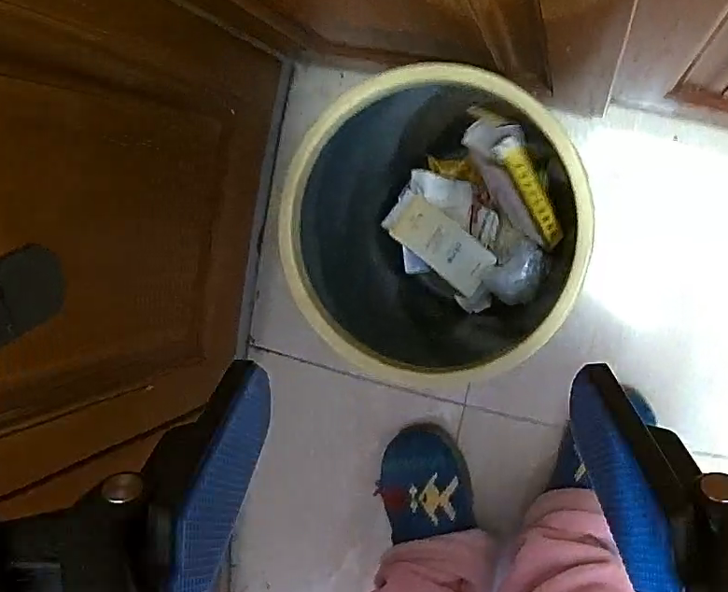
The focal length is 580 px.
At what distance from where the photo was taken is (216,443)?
9.6cm

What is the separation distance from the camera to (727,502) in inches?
2.74

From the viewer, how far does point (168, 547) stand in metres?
0.075

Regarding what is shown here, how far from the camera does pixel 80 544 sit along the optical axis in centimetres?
7.1

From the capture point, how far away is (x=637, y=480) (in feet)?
0.269
